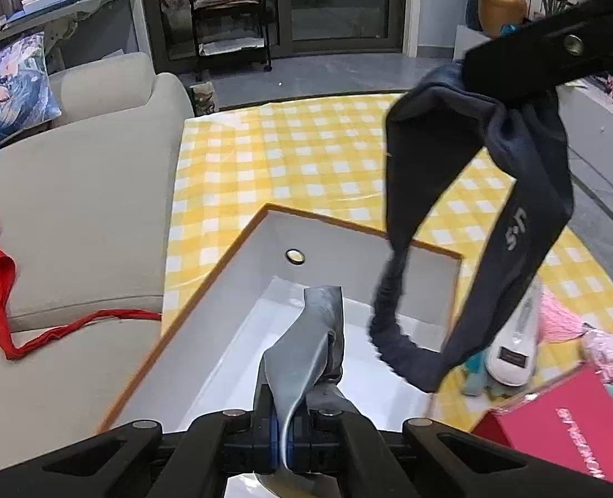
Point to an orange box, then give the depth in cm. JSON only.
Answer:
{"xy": [201, 308], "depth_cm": 36.6}

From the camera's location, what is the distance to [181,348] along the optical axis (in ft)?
1.14

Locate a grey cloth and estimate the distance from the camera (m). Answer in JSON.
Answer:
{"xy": [306, 347], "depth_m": 0.137}

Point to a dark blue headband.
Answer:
[522, 219]

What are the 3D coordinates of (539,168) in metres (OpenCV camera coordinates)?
(0.062, -0.023, 0.097)

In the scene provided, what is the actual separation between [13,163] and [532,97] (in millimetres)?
1043

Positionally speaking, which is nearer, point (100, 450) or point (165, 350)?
point (100, 450)

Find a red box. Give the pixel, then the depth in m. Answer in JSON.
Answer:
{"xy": [567, 425], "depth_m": 0.249}

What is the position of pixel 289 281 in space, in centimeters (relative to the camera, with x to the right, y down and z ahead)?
(-2.1, 4.0, 51.2)

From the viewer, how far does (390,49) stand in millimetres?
2663

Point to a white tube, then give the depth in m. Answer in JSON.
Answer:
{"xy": [516, 342], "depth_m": 0.399}

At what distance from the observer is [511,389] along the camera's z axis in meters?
0.38

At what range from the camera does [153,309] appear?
512 millimetres

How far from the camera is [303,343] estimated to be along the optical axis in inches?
5.50

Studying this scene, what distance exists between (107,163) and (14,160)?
0.31 m

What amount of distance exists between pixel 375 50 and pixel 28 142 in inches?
94.67

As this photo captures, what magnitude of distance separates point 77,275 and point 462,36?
2.68 meters

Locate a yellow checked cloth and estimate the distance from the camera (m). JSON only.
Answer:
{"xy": [312, 147], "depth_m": 0.765}

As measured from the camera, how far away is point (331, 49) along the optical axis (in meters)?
2.59

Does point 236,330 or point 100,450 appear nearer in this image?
point 100,450

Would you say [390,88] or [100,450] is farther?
[390,88]

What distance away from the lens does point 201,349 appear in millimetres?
383

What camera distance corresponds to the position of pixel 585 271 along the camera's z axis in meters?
0.53
